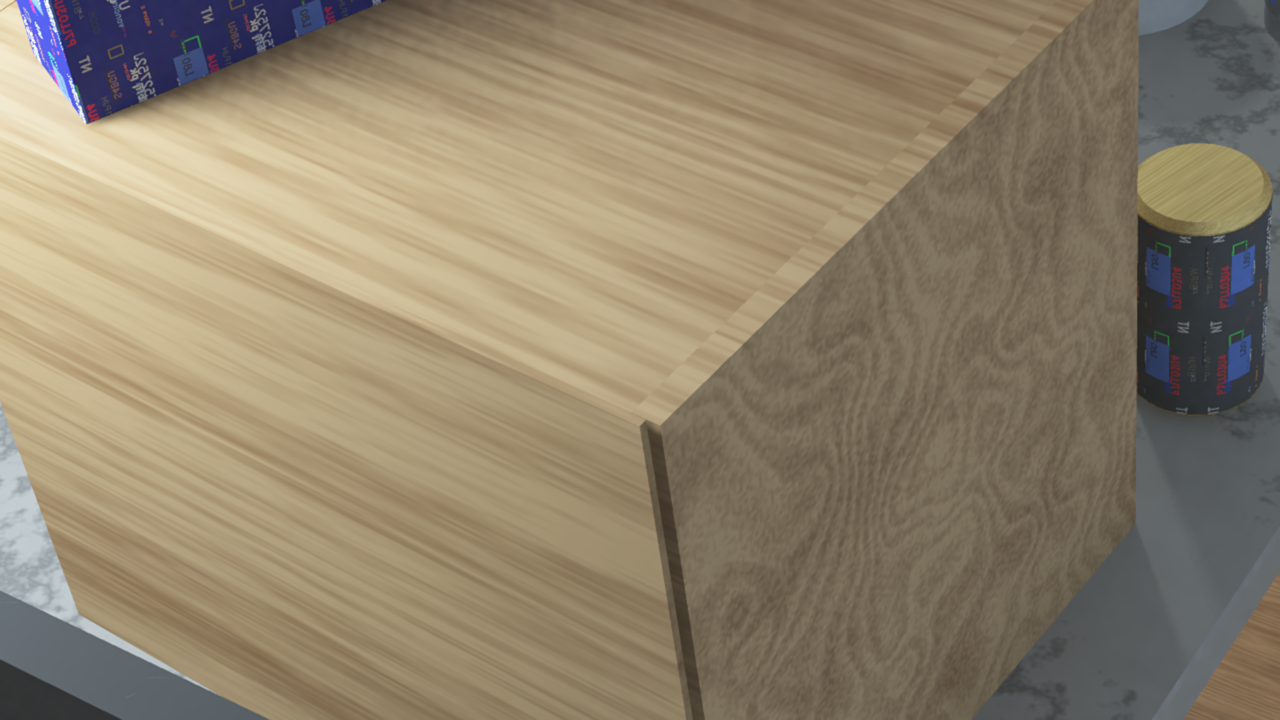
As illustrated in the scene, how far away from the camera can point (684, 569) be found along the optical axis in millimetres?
965

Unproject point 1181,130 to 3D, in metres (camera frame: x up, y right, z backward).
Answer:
(0.125, 0.294, -1.507)

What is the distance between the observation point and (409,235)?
1.01 metres

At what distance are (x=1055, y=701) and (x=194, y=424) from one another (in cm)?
39.6

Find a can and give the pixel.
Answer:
(1202, 278)

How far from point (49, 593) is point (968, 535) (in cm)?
46.7

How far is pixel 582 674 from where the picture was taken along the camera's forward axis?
3.438 ft

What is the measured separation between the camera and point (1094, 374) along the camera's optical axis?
1195 mm

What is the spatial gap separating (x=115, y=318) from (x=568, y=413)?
0.843ft

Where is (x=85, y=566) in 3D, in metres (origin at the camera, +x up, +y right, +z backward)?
(-0.096, -0.258, -1.290)

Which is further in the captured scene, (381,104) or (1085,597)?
(1085,597)

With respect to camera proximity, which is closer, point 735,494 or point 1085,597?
point 735,494

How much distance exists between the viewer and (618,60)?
1073 millimetres

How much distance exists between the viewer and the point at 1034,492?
118.7cm

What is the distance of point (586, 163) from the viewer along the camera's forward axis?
102.8 cm

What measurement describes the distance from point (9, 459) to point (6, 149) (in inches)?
14.40

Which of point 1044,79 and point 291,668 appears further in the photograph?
point 291,668

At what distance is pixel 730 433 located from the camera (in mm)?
957
